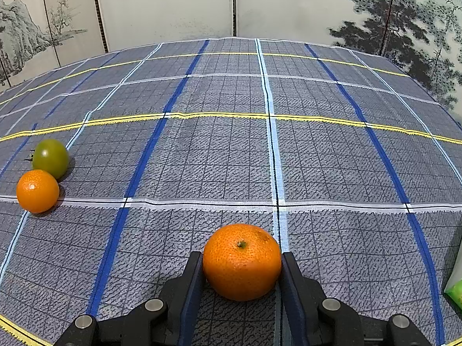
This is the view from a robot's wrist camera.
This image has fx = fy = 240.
Operator: Could you tell me the width of the orange located at (x=242, y=254)? [centimetres] Roughly is fine. Spell it out.
Robot: Four centimetres
Operator: Depth of the orange located at (x=242, y=254) from the viewer? [centimetres] Roughly is fine. Spell it out.
Robot: Ten centimetres
Operator: Estimate the true distance between the green tomato located at (x=51, y=157) and the orange located at (x=242, y=254). [centimetres] Roughly is fine. Spell it out.
Robot: Seventeen centimetres
